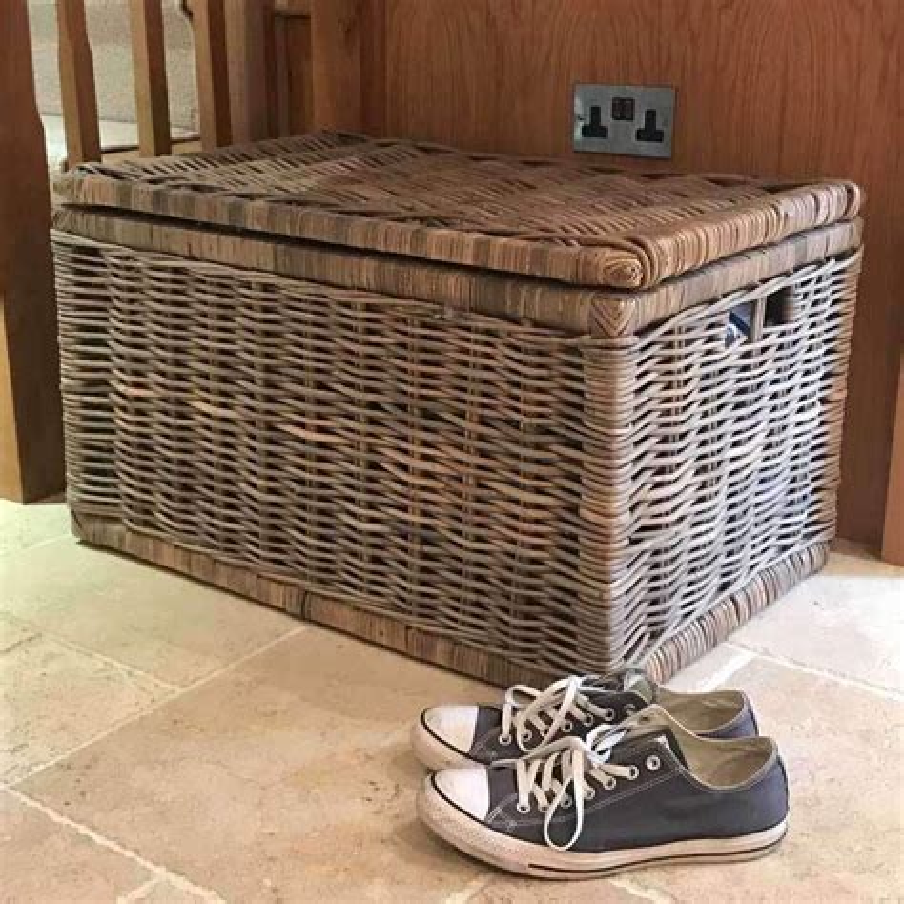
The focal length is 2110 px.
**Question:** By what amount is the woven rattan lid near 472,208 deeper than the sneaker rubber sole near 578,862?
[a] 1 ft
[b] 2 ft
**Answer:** [a] 1 ft

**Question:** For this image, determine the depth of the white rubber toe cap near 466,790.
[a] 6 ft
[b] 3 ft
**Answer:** [a] 6 ft

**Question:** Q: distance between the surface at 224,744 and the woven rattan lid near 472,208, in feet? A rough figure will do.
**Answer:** 2 ft

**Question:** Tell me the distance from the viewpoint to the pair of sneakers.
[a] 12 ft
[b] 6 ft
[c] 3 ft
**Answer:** [b] 6 ft

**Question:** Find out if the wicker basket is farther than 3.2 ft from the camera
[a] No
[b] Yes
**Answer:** [b] Yes

